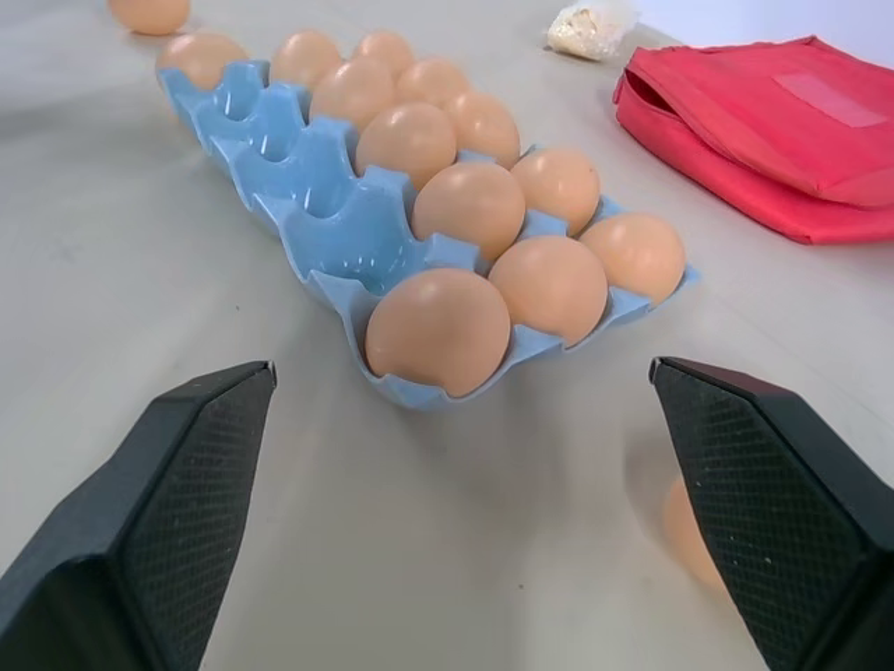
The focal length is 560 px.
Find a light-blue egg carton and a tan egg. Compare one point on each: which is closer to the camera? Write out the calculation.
Light-blue egg carton: pixel (340, 222), depth ≈ 21.4 cm
Tan egg: pixel (439, 329), depth ≈ 15.6 cm
Depths: 15.6 < 21.4
Answer: tan egg
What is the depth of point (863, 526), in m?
0.057
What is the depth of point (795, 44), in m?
0.494
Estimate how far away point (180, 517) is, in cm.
6.5
